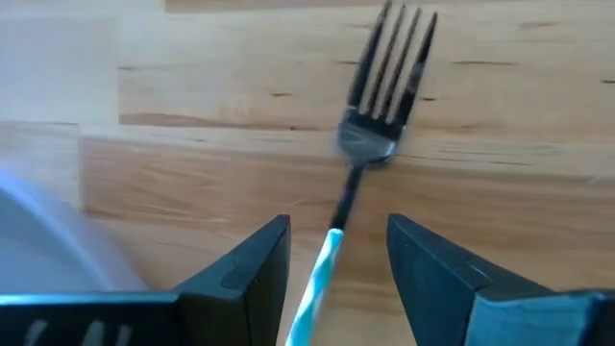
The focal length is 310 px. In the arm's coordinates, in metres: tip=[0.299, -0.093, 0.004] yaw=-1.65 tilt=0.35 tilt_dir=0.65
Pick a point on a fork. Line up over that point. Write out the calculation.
Fork: pixel (370, 114)
Going straight down, the gripper lands at: (347, 215)
Error right in the picture ~ 0.008 m
Error up in the picture ~ 0.041 m
Picture right, in the arm's axes = (cos(yaw), sin(yaw)) = (cos(-1.65), sin(-1.65)) = (-0.079, -0.997)
Picture up, in the arm's axes = (-sin(yaw), cos(yaw)) = (0.997, -0.079)
Move = error right * picture right + error up * picture up = 0.008 * (-0.079, -0.997) + 0.041 * (0.997, -0.079) = (0.040, -0.011) m
Goal = tip + move = (0.299, -0.093) + (0.040, -0.011) = (0.339, -0.104) m
Distance to move = sqrt(0.040**2 + (-0.011)**2) = 0.041 m
Lined up before moving (within 0.02 m)? 0.041 >= 0.02, so no
